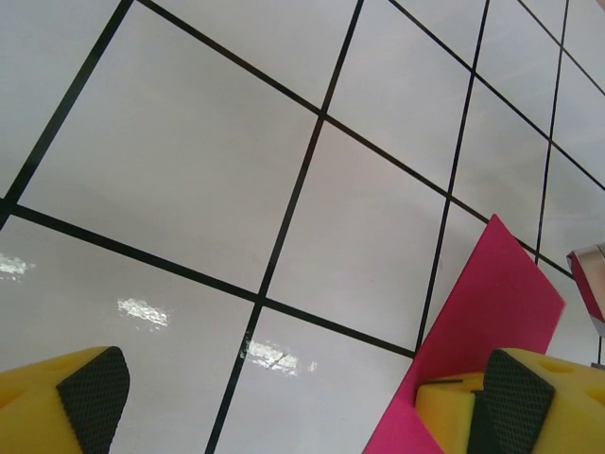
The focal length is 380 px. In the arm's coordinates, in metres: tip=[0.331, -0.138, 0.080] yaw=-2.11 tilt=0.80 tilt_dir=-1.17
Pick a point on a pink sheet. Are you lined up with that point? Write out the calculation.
Pink sheet: pixel (503, 303)
Going straight down, the gripper lands at: (216, 335)
Gap right in the picture ≈ 0.195 m
Gap up in the picture ≈ 0.009 m
Picture right, in the arm's axes = (cos(yaw), sin(yaw)) = (cos(-2.11), sin(-2.11)) = (-0.513, -0.858)
Picture up, in the arm's axes = (-sin(yaw), cos(yaw)) = (0.858, -0.513)
Move = gap right × picture right + gap up × picture up = 0.195 × (-0.513, -0.858) + 0.009 × (0.858, -0.513) = (-0.092, -0.172) m
Target = tip + move = (0.331, -0.138) + (-0.092, -0.172) = (0.239, -0.310) m
Length of the move = √((-0.092)² + (-0.172)²) = 0.195 m
Lined up (within 0.02 m)? 0.195 ≥ 0.02, so no
